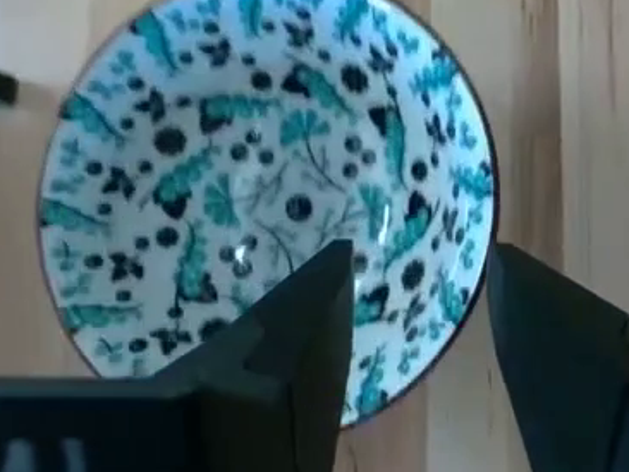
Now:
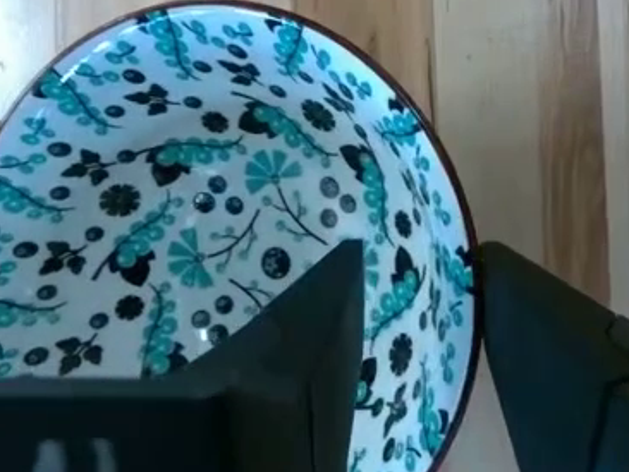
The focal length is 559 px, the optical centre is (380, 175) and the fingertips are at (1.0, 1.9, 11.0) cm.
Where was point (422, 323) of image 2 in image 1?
[434, 246]
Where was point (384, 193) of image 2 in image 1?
[403, 146]
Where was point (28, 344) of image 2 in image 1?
[88, 249]
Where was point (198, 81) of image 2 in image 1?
[260, 40]
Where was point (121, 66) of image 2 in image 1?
[204, 16]
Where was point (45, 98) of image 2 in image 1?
[138, 35]
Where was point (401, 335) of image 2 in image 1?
[413, 261]
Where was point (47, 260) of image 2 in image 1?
[108, 181]
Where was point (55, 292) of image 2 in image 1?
[110, 211]
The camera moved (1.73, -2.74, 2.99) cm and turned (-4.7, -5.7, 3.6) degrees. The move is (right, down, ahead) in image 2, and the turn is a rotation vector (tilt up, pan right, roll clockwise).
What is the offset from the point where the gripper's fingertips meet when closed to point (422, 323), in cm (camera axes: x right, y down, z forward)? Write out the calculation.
Match in image 1: (434, 246)
Lens distortion: small
With the camera's turn undone = (434, 246) rotated by (4.7, 5.7, -3.6) degrees = (493, 195)
Parallax in y = 195 − 323 = -128 px
Pixels from centre = 195 − 175 = 20 px
Depth = (focal length × move down − pixels from centre × move ahead) / parallax = (559 × (-2.74) − 20 × 2.99) / (-128) = (-1531.66 − 59.8) / (-128) = -1591.46 / (-128) = 12.4 cm
Right of the camera = (x − centre x) × depth / focal length = (422 − 380) × 12.4 / 559 = 0.9 cm
Down from the camera = (y − centre y) × depth / focal length = (323 − 175) × 12.4 / 559 = 3.3 cm
From the fingertips = (right, down, depth) − fingertips = (0.9, 3.3, 12.4) − (1.0, 1.9, 11.0) = (-0.1, 1.4, 1.4) cm
If I closed now, would that point be between the fingertips? no
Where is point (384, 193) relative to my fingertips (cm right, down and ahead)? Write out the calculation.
Match in image 1: (403, 146)
Lens distortion: small
With the camera's turn undone = (403, 146) rotated by (4.7, 5.7, -3.6) degrees = (456, 96)
Parallax in y = 96 − 193 = -97 px
Pixels from centre = 96 − 175 = -79 px
Depth = (focal length × move down − pixels from centre × move ahead) / parallax = (559 × (-2.74) − (-79) × 2.99) / (-97) = (-1531.66 − (-236.21)) / (-97) = -1295.45 / (-97) = 13.4 cm
Right of the camera = (x − centre x) × depth / focal length = (384 − 380) × 13.4 / 559 = 0.1 cm
Down from the camera = (y − centre y) × depth / focal length = (193 − 175) × 13.4 / 559 = 0.4 cm
From the fingertips = (right, down, depth) − fingertips = (0.1, 0.4, 13.4) − (1.0, 1.9, 11.0) = (-0.9, -1.5, 2.4) cm
If I closed now, would that point be between the fingertips? no
